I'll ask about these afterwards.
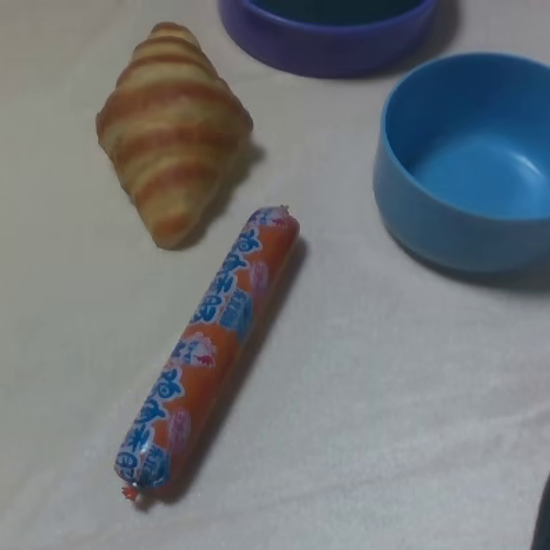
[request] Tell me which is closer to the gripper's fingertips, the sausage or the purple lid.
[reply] The sausage.
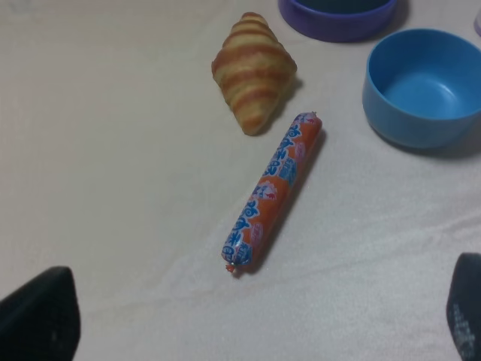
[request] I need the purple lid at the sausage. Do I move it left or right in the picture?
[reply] Left.
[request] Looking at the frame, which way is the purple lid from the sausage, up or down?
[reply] Up.
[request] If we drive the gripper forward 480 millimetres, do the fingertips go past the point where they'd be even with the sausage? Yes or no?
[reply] Yes.
